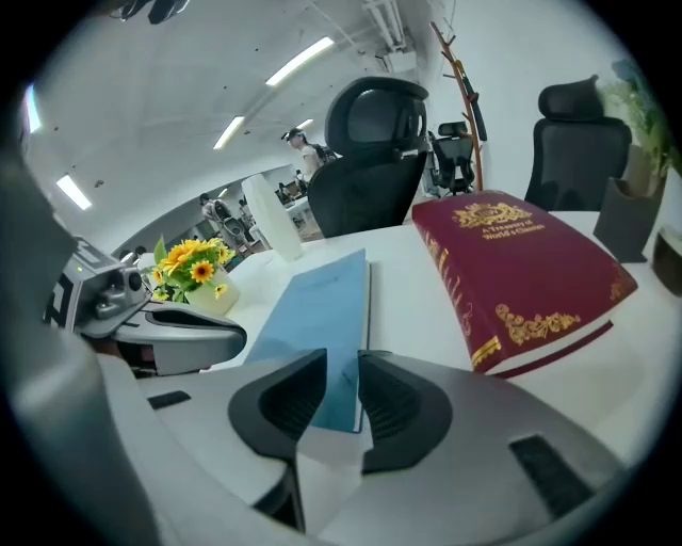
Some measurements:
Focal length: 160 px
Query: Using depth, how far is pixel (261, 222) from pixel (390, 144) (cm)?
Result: approx 34.6 cm
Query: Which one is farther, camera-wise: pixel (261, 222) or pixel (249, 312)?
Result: Probably pixel (261, 222).
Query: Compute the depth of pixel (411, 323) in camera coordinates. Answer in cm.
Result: 14.6 cm, roughly.
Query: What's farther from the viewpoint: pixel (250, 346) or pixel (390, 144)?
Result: That would be pixel (390, 144).
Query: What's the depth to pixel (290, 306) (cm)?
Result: Depth: 22.2 cm.
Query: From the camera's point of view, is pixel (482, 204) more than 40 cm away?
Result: No.
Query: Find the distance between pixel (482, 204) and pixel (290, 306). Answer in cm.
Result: I get 31.5 cm.
